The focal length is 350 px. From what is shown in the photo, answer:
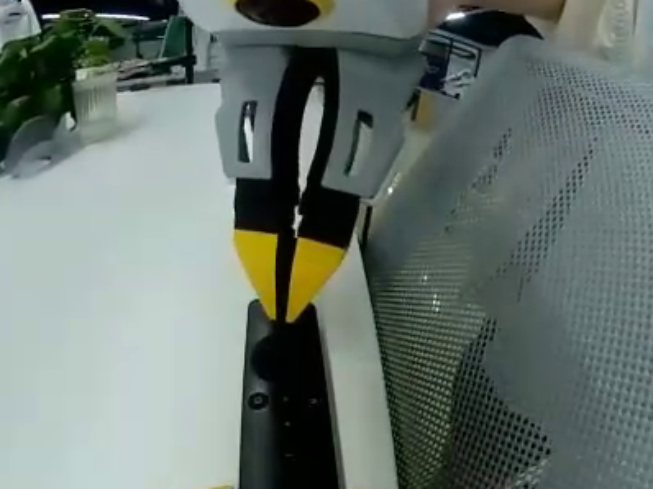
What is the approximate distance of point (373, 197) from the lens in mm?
137

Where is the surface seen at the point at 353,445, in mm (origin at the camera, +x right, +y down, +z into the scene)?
(13, 83, 128)

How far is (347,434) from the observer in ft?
0.43

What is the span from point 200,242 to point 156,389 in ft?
0.43

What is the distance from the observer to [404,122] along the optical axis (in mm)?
127

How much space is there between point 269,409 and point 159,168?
1.148 feet

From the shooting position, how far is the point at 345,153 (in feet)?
0.44

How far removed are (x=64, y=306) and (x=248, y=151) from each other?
0.498ft

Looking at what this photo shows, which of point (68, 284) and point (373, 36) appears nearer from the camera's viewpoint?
point (373, 36)

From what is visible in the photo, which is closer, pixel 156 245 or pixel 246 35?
pixel 246 35

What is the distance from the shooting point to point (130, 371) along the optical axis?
14.1 centimetres

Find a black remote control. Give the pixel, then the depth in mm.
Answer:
(287, 438), 116 mm

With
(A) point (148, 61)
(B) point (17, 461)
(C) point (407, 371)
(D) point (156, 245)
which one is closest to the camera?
(B) point (17, 461)

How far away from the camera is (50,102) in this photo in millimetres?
406

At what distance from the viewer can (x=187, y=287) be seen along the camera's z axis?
0.657 feet

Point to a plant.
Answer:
(31, 86)

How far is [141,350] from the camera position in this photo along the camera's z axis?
6.07 inches

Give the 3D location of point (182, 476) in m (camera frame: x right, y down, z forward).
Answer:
(-0.055, 0.088, 0.103)

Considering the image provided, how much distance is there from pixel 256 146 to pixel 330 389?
0.11 m
